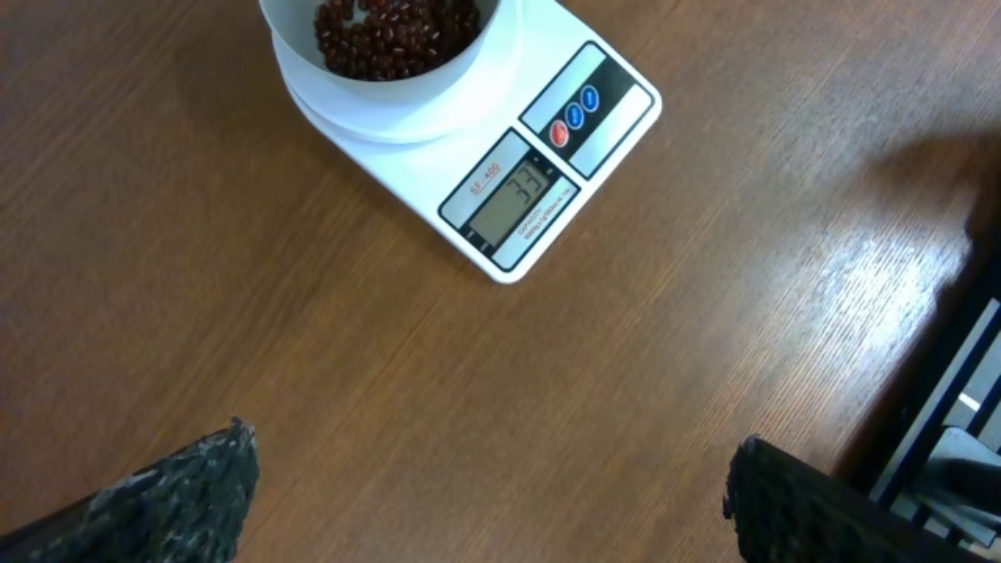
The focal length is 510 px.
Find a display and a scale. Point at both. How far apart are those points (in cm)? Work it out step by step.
Display: pixel (526, 185), depth ≈ 29.8 cm
Scale: pixel (495, 154), depth ≈ 29.6 cm
Gap across the image ≈ 2.6 cm
Depth gap = 29.8 - 29.6 = 0.2 cm
Straight-line distance = sqrt(gap across the image^2 + depth gap^2) = sqrt(2.6^2 + 0.2^2) = 2.6 cm
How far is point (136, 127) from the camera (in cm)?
31.8
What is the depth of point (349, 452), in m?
0.295
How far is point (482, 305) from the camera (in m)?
0.307
